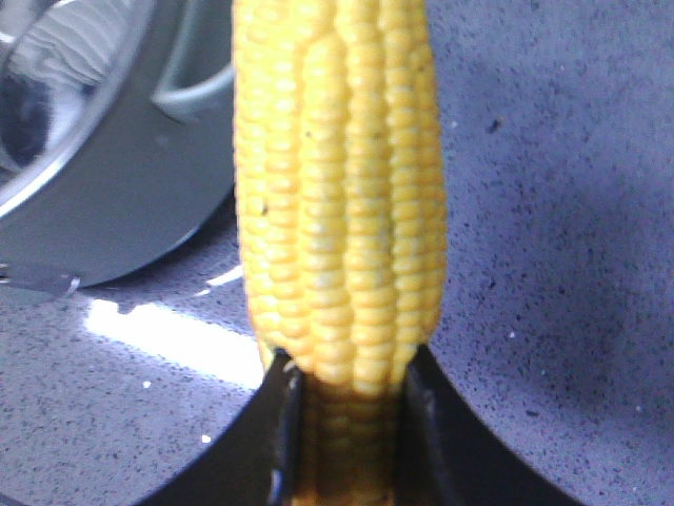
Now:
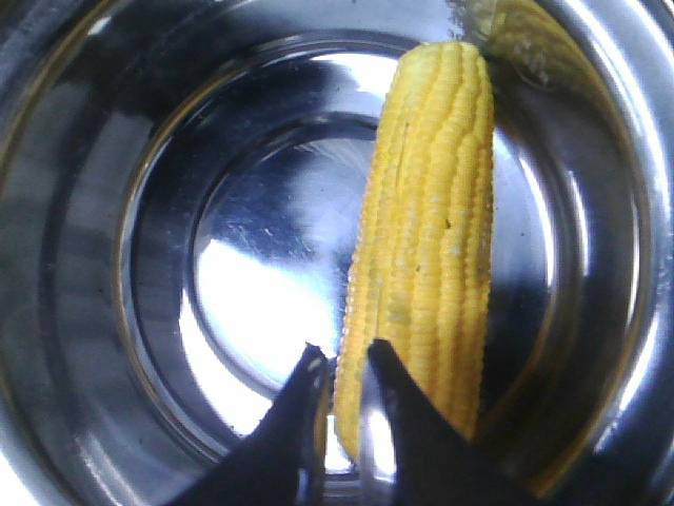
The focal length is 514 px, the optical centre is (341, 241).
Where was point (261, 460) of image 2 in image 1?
on the gripper
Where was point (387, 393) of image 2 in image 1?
on the gripper
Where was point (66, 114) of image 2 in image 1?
out of view
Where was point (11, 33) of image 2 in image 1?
out of view
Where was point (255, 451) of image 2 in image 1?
on the gripper
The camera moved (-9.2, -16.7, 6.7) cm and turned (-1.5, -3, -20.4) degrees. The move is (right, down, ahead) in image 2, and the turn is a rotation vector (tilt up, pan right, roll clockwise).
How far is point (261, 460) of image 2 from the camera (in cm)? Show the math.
In image 1: it moves with the camera, so can't triangulate
Depth by eye ≈ 7.2 cm
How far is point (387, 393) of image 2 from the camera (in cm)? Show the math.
In image 1: it moves with the camera, so can't triangulate
Depth by eye ≈ 9.0 cm
